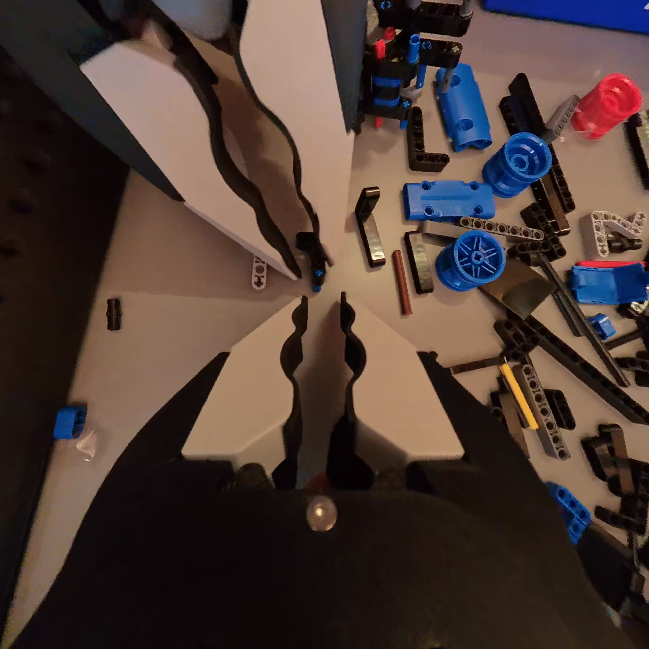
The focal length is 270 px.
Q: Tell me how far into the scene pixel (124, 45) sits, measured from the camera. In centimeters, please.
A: 7.2 cm
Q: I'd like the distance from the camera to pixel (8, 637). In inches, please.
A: 4.7 in
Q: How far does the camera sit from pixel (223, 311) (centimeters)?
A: 15.0 cm
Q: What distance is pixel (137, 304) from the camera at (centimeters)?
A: 14.5 cm
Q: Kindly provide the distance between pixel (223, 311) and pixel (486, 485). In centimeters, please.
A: 13.6 cm
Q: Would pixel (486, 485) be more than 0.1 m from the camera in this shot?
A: no
